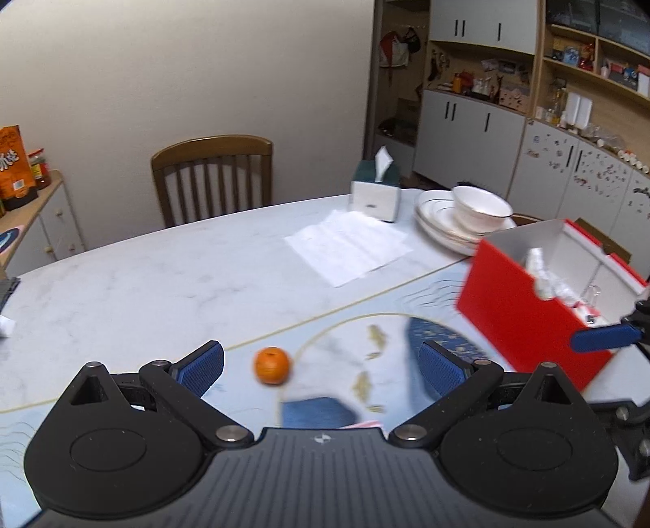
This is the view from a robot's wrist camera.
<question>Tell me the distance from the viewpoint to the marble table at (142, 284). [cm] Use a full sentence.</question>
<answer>From where the picture was taken, the marble table at (142, 284) is about 38.4 cm away.</answer>
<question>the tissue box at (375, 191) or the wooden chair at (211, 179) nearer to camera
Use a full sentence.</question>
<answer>Of the tissue box at (375, 191) and the wooden chair at (211, 179), nearest the camera position is the tissue box.</answer>
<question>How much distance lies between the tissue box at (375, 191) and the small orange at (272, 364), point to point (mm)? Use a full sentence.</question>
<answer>From the tissue box at (375, 191) to the small orange at (272, 364) it is 372 mm.</answer>
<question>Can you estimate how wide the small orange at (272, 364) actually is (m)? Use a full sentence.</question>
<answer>The breadth of the small orange at (272, 364) is about 0.038 m.</answer>
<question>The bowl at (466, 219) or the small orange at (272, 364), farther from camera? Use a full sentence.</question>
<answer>Ranking the bowl at (466, 219) and the small orange at (272, 364) by depth, the farther comes out as the bowl.</answer>
